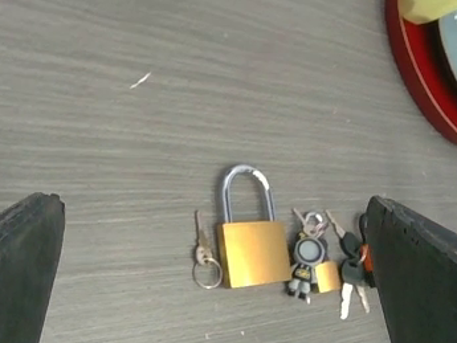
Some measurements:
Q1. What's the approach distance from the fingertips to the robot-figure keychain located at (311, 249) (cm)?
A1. Something like 13.3 cm.

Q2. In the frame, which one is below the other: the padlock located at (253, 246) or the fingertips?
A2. In the frame, the padlock located at (253, 246) is below the fingertips.

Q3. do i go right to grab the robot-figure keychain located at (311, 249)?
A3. yes

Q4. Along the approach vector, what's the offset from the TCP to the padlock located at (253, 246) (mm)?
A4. Around 118 mm forward.

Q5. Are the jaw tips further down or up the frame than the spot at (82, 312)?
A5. In the frame, the jaw tips appear further up.

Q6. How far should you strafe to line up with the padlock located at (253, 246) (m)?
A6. 0.026 m to the right to line up with the padlock located at (253, 246).

